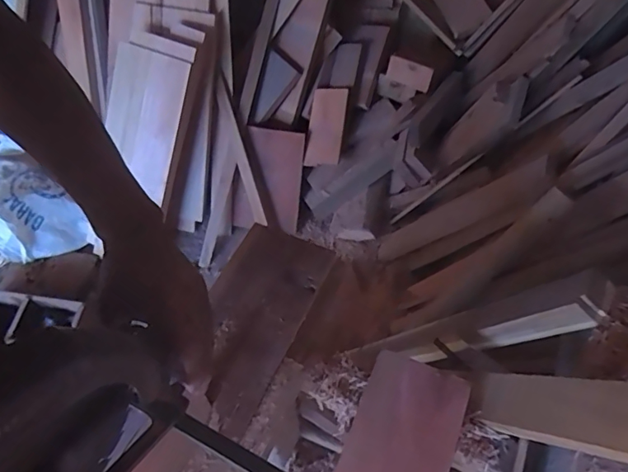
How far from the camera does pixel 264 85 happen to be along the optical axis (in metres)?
1.342

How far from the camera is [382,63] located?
1330 mm

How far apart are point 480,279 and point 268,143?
65.0cm

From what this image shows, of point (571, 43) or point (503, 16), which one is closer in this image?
point (571, 43)

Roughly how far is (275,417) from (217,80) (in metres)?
0.970

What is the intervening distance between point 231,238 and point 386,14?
0.769 m

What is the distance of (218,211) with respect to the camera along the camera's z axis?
4.547 ft

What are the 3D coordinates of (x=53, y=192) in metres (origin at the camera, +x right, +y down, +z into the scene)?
(-0.703, -0.117, 1.320)

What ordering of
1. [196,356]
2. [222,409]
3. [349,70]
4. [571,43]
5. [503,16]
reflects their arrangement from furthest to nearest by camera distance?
1. [349,70]
2. [503,16]
3. [571,43]
4. [222,409]
5. [196,356]

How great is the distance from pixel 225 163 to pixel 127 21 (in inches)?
16.57

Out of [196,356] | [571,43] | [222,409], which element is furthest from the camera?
[571,43]

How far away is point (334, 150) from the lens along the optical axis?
1306mm

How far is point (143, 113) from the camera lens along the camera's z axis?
123.2 centimetres

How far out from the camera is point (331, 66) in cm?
135.3

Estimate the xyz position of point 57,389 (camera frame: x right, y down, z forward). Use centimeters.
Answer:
(-13.0, 7.8, 24.6)

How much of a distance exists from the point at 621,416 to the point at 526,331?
0.193 metres

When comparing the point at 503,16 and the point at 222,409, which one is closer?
the point at 222,409

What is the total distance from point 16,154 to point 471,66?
1.323 meters

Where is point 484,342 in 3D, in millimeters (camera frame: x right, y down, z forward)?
(230, 143, 659)

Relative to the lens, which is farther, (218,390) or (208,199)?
(208,199)

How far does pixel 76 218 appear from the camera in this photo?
1.328 m

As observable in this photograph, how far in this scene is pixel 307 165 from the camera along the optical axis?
1.340 metres

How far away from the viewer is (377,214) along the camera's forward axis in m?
1.418
